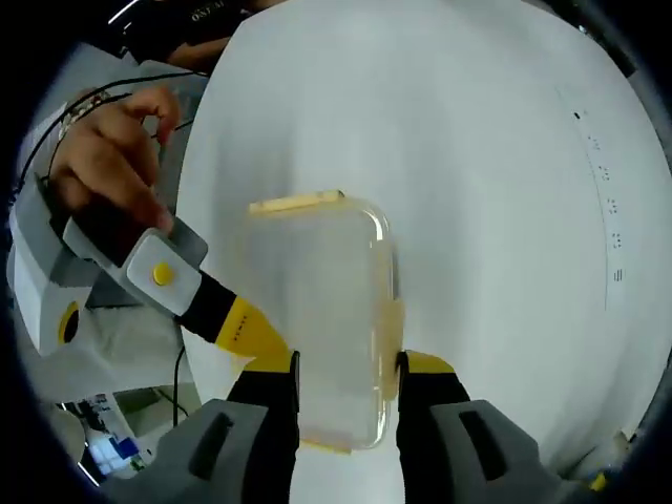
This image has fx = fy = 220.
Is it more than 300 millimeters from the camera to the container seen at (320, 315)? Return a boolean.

false

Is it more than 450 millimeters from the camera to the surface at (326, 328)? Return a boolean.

false

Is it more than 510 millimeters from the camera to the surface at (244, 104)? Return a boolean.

false

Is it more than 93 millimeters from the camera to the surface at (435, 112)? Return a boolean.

true

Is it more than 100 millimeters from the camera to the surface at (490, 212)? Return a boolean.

true

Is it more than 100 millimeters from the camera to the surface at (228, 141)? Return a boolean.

true

